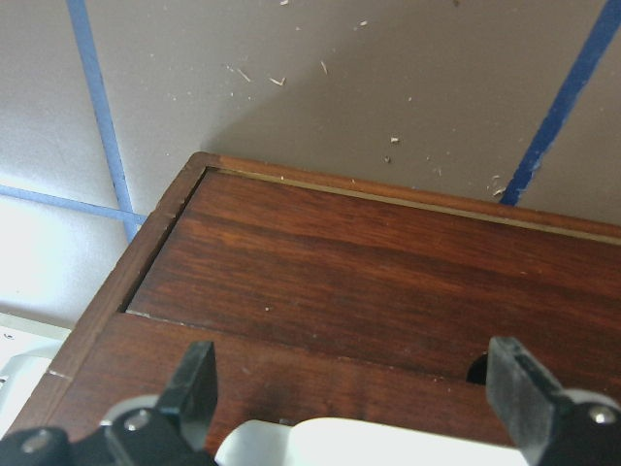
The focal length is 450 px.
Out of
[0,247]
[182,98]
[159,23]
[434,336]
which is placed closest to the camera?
[434,336]

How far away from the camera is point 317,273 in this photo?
210mm

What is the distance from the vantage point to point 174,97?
0.25 metres

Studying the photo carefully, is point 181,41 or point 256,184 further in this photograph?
point 256,184

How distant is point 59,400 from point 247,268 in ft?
0.29

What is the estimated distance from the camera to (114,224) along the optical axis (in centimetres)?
33.2

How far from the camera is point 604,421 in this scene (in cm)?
9.2

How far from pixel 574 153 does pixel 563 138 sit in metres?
0.01

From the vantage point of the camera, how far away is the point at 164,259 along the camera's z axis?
209 mm

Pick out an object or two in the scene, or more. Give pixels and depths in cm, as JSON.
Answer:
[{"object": "handle", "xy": [388, 442], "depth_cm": 15.9}]

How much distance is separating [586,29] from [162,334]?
21.3cm

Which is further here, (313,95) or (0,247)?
(0,247)

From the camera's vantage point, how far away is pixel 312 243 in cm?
22.5

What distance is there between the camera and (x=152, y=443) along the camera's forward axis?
0.09 m

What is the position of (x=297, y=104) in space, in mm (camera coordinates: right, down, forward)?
(-11, -66, 237)

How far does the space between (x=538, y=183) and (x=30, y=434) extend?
0.24 m

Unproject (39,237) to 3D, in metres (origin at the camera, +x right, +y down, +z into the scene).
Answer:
(-0.222, 0.004, 0.361)

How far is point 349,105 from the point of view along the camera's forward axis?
9.12 inches
